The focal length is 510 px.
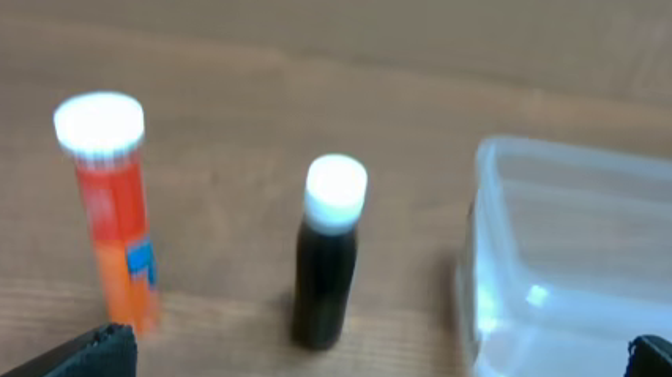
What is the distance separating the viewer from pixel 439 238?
15.42 inches

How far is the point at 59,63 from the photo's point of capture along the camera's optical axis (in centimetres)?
52.9

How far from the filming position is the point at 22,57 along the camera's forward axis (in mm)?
529

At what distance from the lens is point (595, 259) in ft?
1.25

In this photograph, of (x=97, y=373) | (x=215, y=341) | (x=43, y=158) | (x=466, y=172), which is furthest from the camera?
(x=466, y=172)

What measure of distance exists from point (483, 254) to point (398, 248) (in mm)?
117

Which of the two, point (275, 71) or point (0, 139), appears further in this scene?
point (275, 71)

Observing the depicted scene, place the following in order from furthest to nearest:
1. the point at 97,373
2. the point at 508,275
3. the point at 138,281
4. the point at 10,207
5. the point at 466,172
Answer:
the point at 466,172, the point at 10,207, the point at 138,281, the point at 508,275, the point at 97,373

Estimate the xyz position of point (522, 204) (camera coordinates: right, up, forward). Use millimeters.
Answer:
(129, -11, 345)

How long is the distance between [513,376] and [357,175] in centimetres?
13.6

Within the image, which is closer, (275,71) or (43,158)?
(43,158)

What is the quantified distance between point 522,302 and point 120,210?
18.8 centimetres

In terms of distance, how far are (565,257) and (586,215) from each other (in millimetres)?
46

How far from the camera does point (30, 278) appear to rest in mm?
325

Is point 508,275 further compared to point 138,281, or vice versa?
point 138,281

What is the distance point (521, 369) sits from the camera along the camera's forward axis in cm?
26.3

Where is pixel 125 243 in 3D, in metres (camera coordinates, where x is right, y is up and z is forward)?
(-0.100, -0.026, 0.255)

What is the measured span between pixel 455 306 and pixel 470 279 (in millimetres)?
50

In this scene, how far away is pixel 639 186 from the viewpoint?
1.083ft

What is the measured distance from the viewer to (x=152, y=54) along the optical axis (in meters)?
0.57

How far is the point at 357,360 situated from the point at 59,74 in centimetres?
40.8

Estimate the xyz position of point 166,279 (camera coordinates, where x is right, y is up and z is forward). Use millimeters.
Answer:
(-106, -57, 333)

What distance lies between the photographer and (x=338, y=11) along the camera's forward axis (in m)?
0.58
